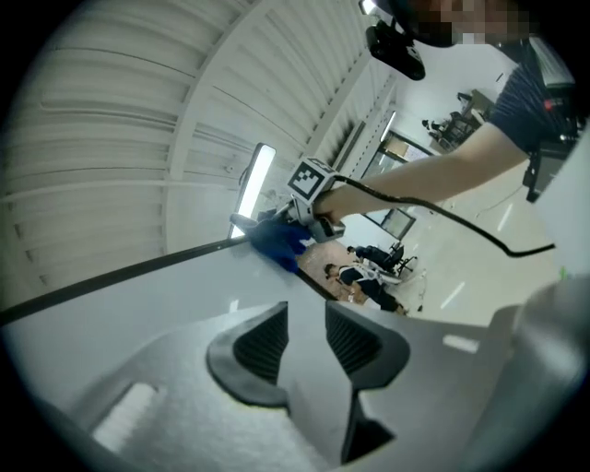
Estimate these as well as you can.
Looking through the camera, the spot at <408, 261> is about 107.9 inches away.
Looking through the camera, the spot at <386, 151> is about 166.6 inches away.
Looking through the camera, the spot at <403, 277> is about 102.2 inches away.
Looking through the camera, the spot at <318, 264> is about 121.4 inches away.
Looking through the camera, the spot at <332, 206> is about 10.4 inches away.
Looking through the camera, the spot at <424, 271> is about 79.6 inches away.
